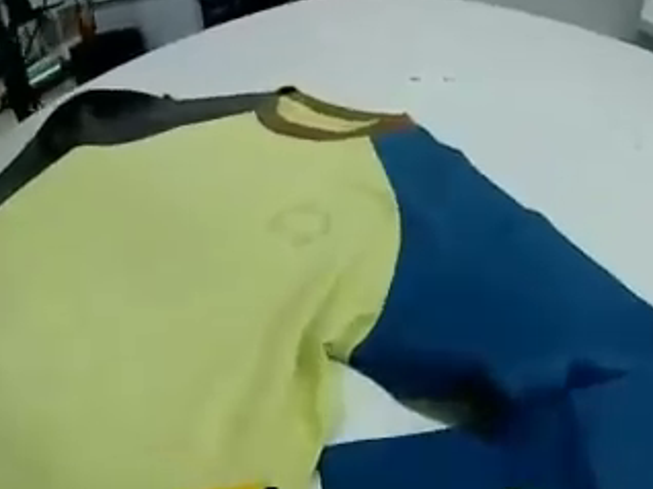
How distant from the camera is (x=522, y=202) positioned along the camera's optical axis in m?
0.253

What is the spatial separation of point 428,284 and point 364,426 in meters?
0.077

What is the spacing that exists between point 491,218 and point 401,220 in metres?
0.053

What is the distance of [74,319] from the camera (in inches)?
8.16

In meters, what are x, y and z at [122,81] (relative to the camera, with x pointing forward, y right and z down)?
(0.537, -0.293, -0.236)

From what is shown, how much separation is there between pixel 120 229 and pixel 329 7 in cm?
70.1

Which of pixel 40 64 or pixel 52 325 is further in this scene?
pixel 40 64

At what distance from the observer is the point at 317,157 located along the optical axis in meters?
0.299

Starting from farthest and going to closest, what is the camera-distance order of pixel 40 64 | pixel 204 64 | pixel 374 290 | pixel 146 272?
pixel 40 64 → pixel 204 64 → pixel 146 272 → pixel 374 290

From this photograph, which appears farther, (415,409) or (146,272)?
(146,272)

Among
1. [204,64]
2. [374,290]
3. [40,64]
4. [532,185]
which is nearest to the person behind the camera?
[374,290]

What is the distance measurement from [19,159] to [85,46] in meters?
2.426

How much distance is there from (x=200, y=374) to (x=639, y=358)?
0.630 feet

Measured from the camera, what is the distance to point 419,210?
0.243m

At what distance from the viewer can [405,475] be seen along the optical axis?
0.136m

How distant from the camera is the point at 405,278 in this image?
205 mm

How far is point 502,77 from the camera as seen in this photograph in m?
0.430

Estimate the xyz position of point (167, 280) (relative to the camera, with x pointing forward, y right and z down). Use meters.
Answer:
(0.222, -0.086, 0.018)

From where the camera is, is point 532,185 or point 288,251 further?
point 532,185

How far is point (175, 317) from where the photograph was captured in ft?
0.664

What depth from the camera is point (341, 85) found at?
1.357 ft

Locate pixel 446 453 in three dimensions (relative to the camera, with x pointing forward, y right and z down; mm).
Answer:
(140, 43, 76)

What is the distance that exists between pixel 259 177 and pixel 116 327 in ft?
0.447
